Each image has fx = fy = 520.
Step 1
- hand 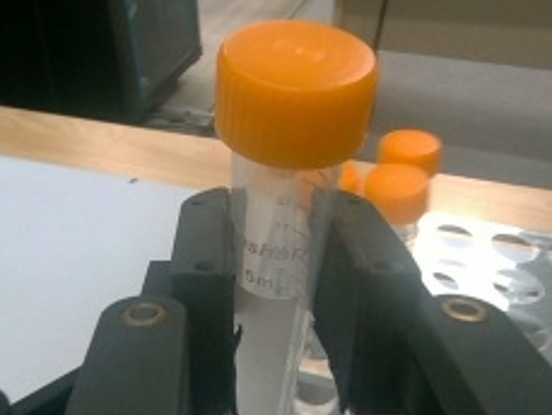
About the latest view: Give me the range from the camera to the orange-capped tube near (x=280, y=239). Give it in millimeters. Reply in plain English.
The range from the camera to the orange-capped tube near (x=280, y=239) is 82 mm.
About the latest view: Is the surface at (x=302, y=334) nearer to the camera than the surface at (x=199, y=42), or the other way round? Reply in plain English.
Comparing the surface at (x=199, y=42) and the surface at (x=302, y=334), the smaller distance from the camera belongs to the surface at (x=302, y=334).
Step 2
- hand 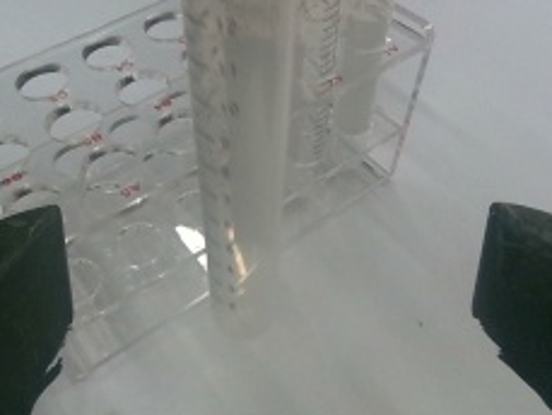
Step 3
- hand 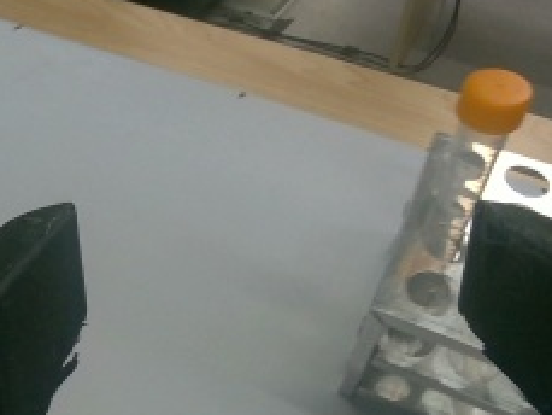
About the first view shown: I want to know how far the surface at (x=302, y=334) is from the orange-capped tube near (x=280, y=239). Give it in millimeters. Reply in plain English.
In the real scene, the surface at (x=302, y=334) and the orange-capped tube near (x=280, y=239) are separated by 26 mm, point to point.
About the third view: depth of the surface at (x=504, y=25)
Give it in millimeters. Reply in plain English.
The surface at (x=504, y=25) appears at a camera distance of 1843 mm.
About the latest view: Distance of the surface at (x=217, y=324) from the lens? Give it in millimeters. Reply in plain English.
Relative to the camera, the surface at (x=217, y=324) sits at a depth of 248 mm.
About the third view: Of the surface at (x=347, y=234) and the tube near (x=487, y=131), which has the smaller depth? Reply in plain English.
Of the two, the surface at (x=347, y=234) and the tube near (x=487, y=131), the one nearest the camera is the tube near (x=487, y=131).
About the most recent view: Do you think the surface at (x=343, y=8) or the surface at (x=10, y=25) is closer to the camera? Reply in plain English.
Looking at the surface at (x=343, y=8) and the surface at (x=10, y=25), the camera sits closer to the surface at (x=10, y=25).
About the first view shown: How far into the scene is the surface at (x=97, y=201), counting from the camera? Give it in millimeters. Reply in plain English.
The range from the camera to the surface at (x=97, y=201) is 370 mm.
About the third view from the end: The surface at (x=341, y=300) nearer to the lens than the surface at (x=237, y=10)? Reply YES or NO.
YES.
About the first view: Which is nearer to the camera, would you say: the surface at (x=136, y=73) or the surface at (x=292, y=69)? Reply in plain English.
Of the surface at (x=136, y=73) and the surface at (x=292, y=69), the shallower in depth is the surface at (x=292, y=69).
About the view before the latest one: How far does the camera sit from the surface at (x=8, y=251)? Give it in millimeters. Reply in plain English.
The z-distance from the camera to the surface at (x=8, y=251) is 75 mm.
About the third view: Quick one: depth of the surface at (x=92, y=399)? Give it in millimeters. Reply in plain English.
From where the picture was taken, the surface at (x=92, y=399) is about 218 mm away.
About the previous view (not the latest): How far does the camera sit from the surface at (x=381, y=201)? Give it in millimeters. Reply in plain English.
The depth of the surface at (x=381, y=201) is 226 mm.
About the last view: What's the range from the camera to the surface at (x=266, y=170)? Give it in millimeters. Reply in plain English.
The z-distance from the camera to the surface at (x=266, y=170) is 320 mm.
